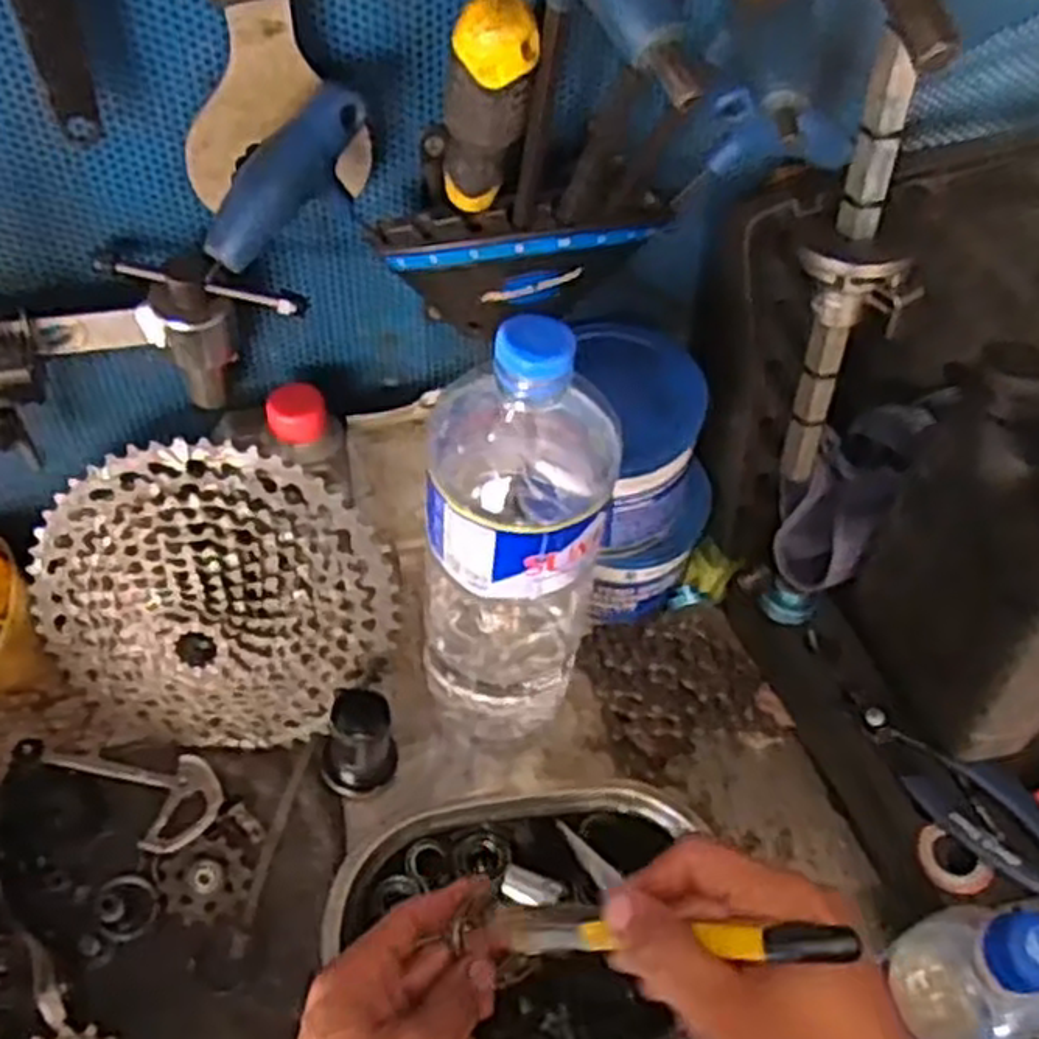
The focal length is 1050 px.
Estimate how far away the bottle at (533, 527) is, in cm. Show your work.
Edges: (522, 314), (516, 741)
Real size: about 22.0 cm
Size in pixels = sqrt((522 - 516)^2 + (741 - 314)^2) = 427 px
Depth = focal length * real size / size in pixels = 1050 * 22.0 / 427 = 54.1 cm
